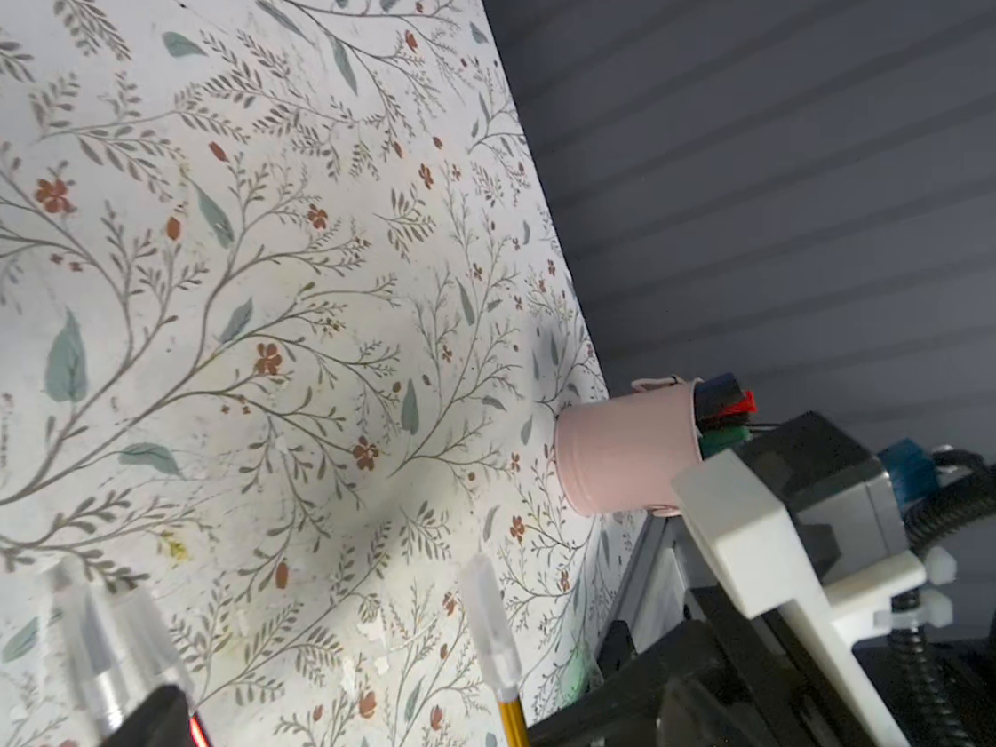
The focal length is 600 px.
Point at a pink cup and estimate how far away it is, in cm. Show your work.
Location: (625, 441)
Edge pixels: (555, 449), (698, 446)
Span in the image = sqrt((698 - 555)^2 + (449 - 446)^2) = 143 px
Real span: about 11.2 cm
Depth = focal length * real span / span in the image = 600 * 11.2 / 143 = 47.0 cm
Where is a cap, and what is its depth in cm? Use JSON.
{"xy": [488, 632], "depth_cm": 17.7}
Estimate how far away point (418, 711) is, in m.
0.320
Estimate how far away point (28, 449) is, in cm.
19.9
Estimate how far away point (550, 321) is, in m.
0.553
